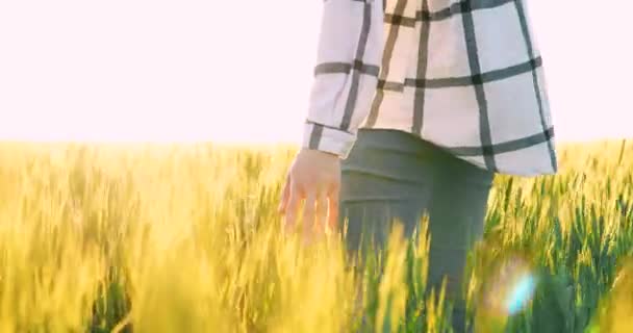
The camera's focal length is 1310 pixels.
Prompt: I'm wondering how far the shirt cuff at (328, 139) is from the spot at pixel (439, 188). A rough figure will do.
Response: 47 centimeters

Prompt: I'm wondering how far the spot at pixel (515, 82) is from the spot at pixel (469, 92). A rough figure will do.
Response: 11 centimeters

Prompt: I'm trying to tell which is farther from the camera, the spot at pixel (439, 188) or the shirt cuff.
Response: the spot at pixel (439, 188)

Prompt: Estimate depth: the spot at pixel (469, 92). A rough figure will do.
Response: 270 centimeters

Prompt: Please tell me the depth of the spot at pixel (515, 82) as seen from the camera. A rough figure will do.
Response: 274 centimeters

Prompt: What distance is the spot at pixel (456, 49) from the camera at? A rough figure will do.
Response: 270 centimeters

